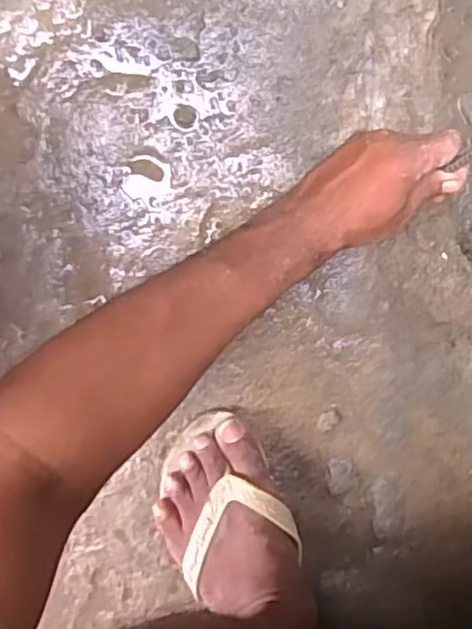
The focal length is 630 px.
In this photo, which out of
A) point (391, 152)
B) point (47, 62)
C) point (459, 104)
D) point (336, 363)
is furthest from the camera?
point (459, 104)

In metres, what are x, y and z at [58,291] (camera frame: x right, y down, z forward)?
(-0.149, -0.021, 0.549)

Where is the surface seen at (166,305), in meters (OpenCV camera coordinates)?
(-0.039, -0.006, 0.370)

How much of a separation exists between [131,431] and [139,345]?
0.04 metres

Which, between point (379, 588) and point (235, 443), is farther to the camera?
point (379, 588)

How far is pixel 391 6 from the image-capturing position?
20.69 inches

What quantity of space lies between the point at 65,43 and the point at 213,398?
326 millimetres

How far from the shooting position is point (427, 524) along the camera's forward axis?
1.961 feet

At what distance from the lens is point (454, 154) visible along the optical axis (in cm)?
41.8

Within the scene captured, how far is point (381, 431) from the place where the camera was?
1.917 feet

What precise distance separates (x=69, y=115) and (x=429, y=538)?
495mm

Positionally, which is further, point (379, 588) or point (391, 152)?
point (379, 588)

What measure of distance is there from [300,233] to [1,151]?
0.28 meters

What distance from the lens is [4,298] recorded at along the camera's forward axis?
21.75 inches

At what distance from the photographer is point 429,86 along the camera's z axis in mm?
546

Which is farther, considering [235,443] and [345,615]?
[345,615]

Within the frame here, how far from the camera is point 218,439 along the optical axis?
0.55 meters

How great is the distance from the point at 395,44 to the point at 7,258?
388 mm

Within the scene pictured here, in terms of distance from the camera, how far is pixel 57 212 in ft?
1.75

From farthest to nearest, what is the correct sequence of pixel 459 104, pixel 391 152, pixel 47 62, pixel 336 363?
pixel 459 104 > pixel 336 363 > pixel 47 62 > pixel 391 152

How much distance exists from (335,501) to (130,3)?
47.2 centimetres

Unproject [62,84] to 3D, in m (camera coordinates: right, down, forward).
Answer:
(-0.142, -0.190, 0.512)

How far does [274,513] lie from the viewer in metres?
0.54
